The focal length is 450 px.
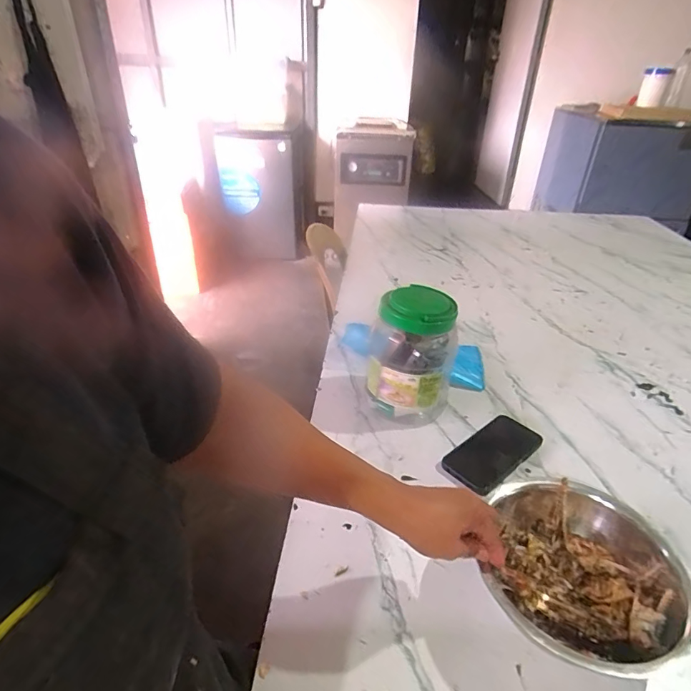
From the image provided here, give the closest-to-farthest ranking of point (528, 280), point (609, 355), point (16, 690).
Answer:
point (16, 690) → point (609, 355) → point (528, 280)

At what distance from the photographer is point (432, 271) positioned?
133.5 centimetres

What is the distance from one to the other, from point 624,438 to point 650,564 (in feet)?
0.939

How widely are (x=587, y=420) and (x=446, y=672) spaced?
0.505 m

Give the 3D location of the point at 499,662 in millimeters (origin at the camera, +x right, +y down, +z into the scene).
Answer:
(155, 320, 449)

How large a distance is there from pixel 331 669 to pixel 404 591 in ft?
0.369

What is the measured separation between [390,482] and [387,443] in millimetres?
276

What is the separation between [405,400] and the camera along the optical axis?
2.337 feet

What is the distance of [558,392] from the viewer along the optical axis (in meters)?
0.838

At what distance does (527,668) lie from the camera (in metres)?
0.445

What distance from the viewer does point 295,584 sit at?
0.506 m

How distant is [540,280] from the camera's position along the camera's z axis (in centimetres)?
134.4

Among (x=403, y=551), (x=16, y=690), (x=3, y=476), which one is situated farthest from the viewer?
(x=403, y=551)

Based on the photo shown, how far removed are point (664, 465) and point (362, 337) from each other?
53.3cm

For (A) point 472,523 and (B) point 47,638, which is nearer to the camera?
(B) point 47,638

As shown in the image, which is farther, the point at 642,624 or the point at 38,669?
the point at 642,624

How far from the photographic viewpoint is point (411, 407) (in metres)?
0.716

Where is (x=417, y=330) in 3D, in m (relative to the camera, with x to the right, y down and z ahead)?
(0.106, -0.022, 0.656)

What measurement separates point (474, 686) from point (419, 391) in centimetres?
37.3

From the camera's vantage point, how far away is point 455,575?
0.525 m

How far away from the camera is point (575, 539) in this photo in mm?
531

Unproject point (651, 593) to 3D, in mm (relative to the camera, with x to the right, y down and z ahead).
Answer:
(326, 264, 475)
